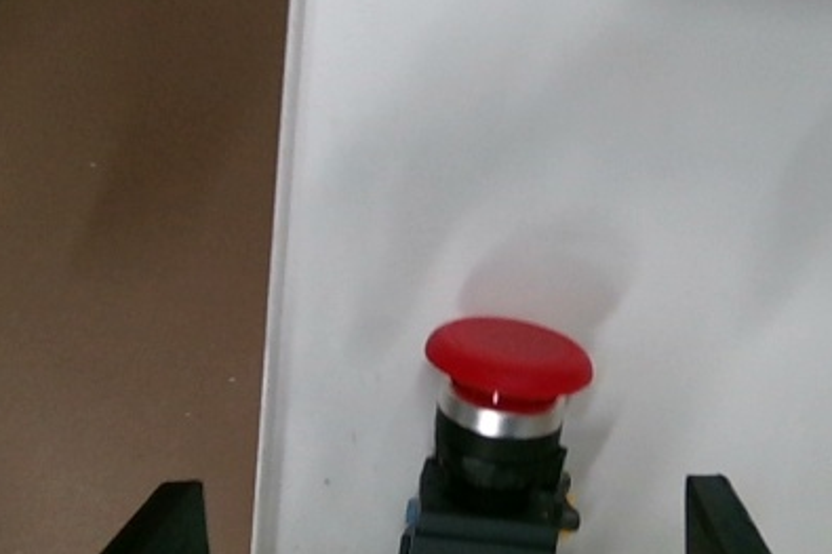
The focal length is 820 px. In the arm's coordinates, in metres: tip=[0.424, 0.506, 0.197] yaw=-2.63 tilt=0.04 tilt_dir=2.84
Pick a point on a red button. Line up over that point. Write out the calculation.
Red button: pixel (510, 365)
Going straight down, the gripper lands at: (448, 438)
Offset right in the picture ≈ 0.014 m
Offset up in the picture ≈ 0.017 m
Picture right, in the arm's axes = (cos(yaw), sin(yaw)) = (cos(-2.63), sin(-2.63)) = (-0.872, -0.490)
Picture up, in the arm's axes = (-sin(yaw), cos(yaw)) = (0.490, -0.872)
Move = offset right × picture right + offset up × picture up = 0.014 × (-0.872, -0.490) + 0.017 × (0.490, -0.872) = (-0.004, -0.022) m
New position = tip + move = (0.424, 0.506) + (-0.004, -0.022) = (0.420, 0.484) m
Length of the move = √((-0.004)² + (-0.022)²) = 0.022 m
Lined up already (within 0.02 m)? 0.022 ≥ 0.02, so no
